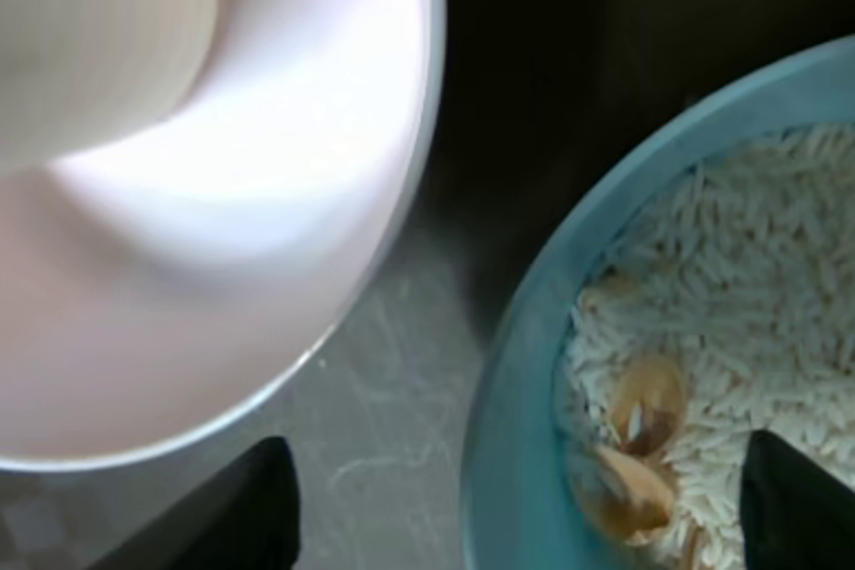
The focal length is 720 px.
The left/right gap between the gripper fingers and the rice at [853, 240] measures 6.2 cm right.
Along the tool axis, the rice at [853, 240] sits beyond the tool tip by 4.4 cm.
